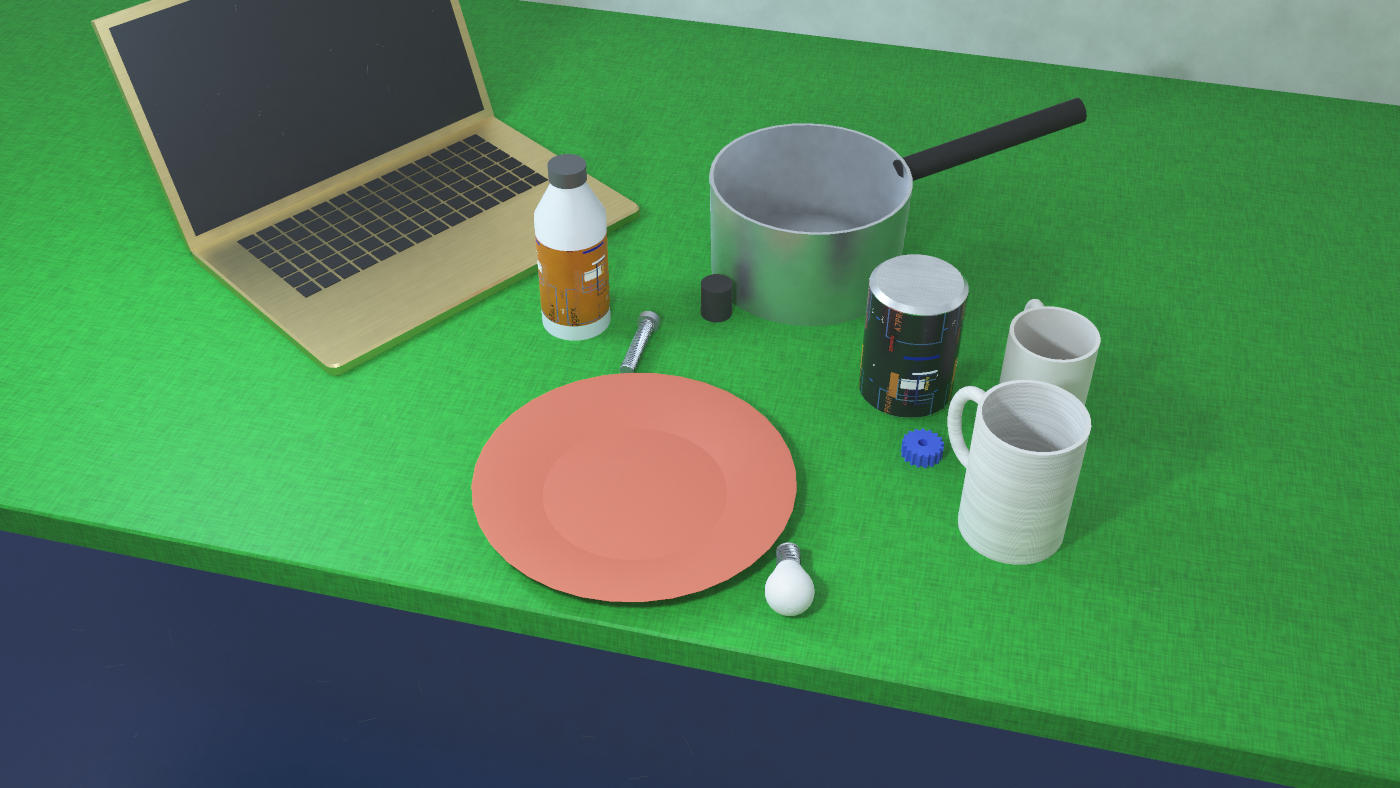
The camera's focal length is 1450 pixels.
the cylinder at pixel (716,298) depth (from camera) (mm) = 1203
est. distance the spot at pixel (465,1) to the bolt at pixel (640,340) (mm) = 665
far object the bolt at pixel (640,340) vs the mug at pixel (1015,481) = bolt
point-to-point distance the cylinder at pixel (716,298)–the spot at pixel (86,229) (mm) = 585
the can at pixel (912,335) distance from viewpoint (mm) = 1071
